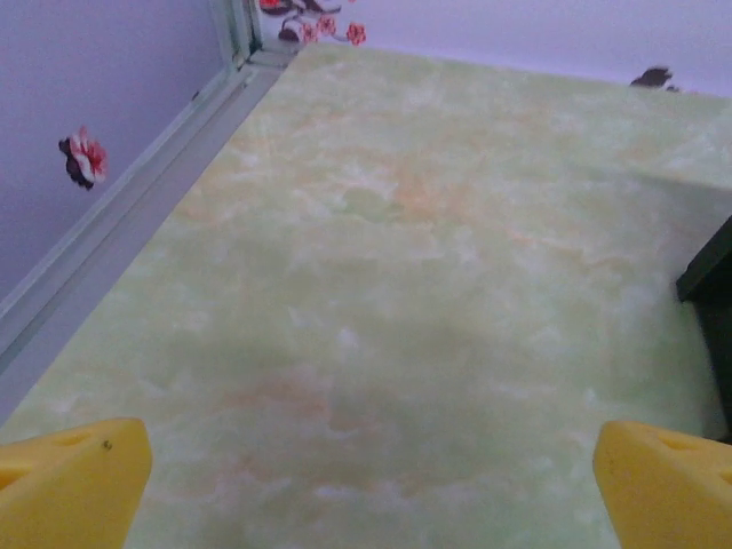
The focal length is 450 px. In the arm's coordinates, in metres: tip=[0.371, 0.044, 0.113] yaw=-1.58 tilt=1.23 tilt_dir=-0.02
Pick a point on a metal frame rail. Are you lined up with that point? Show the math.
Metal frame rail: pixel (172, 172)
Spot straight below the gripper: (364, 525)
Gap right in the picture ≈ -0.145 m
Gap up in the picture ≈ 0.229 m
Picture right, in the arm's axes = (cos(yaw), sin(yaw)) = (cos(-1.58), sin(-1.58)) = (-0.009, -1.000)
Picture up, in the arm's axes = (-sin(yaw), cos(yaw)) = (1.000, -0.009)
Move = gap right * picture right + gap up * picture up = -0.145 * (-0.009, -1.000) + 0.229 * (1.000, -0.009) = (0.230, 0.143) m
New position = tip + move = (0.371, 0.044) + (0.230, 0.143) = (0.601, 0.187) m
Length of the move = sqrt(0.230^2 + 0.143^2) = 0.271 m
Lined up (within 0.02 m)? 0.271 >= 0.02, so no
